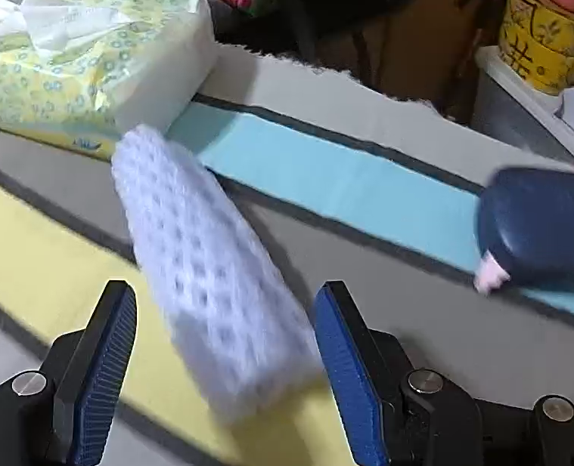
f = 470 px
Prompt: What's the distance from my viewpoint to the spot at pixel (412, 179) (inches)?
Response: Roughly 8.4 in.

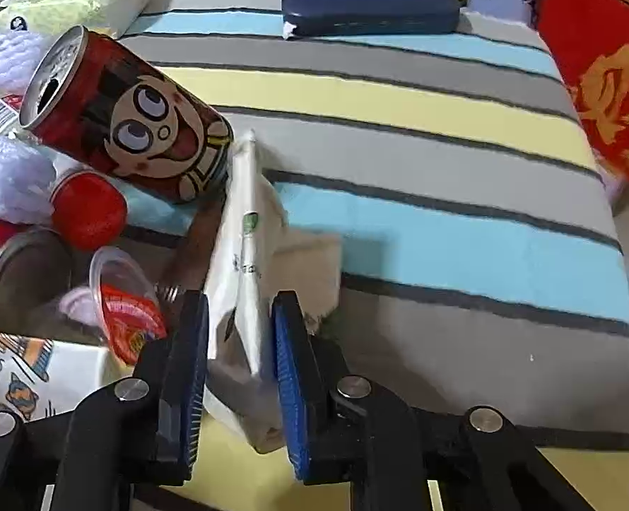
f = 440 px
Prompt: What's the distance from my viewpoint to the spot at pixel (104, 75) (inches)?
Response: Roughly 5.0 in.

